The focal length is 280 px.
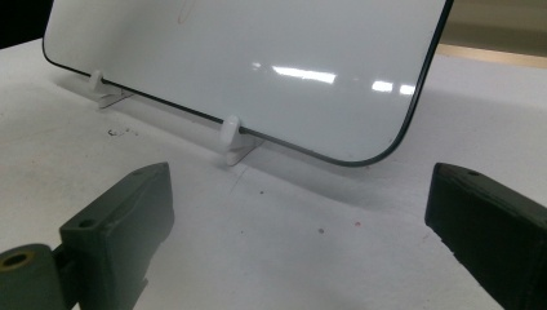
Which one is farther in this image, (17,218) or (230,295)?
(17,218)

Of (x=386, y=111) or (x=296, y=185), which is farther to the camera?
(x=296, y=185)

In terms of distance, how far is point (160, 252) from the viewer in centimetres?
15.5

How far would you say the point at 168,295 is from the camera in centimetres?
13.7

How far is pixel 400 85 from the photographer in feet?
0.495

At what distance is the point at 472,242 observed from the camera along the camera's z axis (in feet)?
0.244

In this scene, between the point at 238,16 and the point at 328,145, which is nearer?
the point at 328,145

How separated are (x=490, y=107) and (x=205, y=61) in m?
0.249

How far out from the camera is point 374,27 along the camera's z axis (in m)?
0.158

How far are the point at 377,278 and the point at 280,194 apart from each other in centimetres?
7.4

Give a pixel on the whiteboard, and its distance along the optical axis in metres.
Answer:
(258, 58), 0.189 metres

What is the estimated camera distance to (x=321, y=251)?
151 mm

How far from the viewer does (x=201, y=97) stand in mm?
209

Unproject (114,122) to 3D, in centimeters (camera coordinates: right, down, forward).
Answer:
(-14.7, -3.1, 25.8)

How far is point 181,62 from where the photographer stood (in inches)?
8.67

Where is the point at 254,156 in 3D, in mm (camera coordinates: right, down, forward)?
(-13, 1, 211)

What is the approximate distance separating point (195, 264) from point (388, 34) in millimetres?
164

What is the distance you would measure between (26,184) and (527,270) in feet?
0.897
